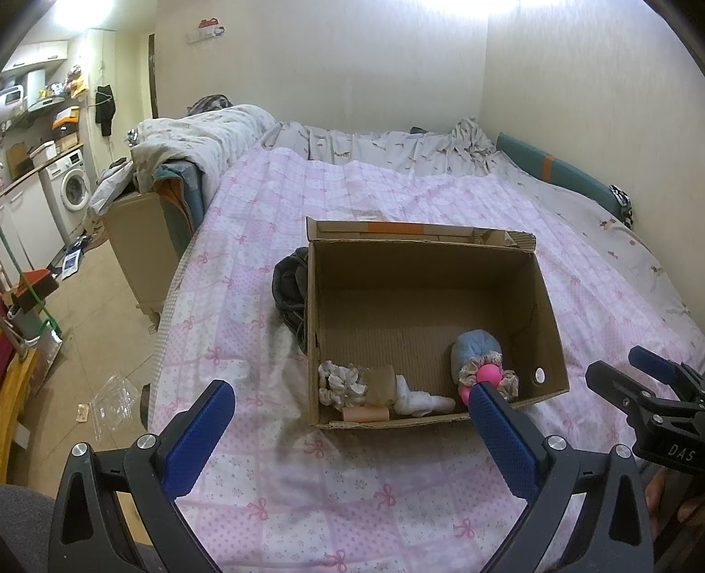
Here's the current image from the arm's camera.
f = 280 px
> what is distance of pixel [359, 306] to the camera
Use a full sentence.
The estimated depth of pixel [359, 306] from the camera is 37 cm.
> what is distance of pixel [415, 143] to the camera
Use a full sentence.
The estimated depth of pixel [415, 143] from the camera is 133 cm.
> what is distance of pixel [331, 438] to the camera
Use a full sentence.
The estimated depth of pixel [331, 438] from the camera is 27 cm.
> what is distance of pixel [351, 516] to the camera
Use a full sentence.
The estimated depth of pixel [351, 516] from the camera is 20 cm.
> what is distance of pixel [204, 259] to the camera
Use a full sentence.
The estimated depth of pixel [204, 259] from the camera is 45 cm.
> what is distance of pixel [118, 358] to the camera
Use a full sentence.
The estimated depth of pixel [118, 358] from the camera is 82 cm.
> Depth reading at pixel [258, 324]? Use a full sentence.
Looking through the camera, pixel [258, 324] is about 38 cm away.
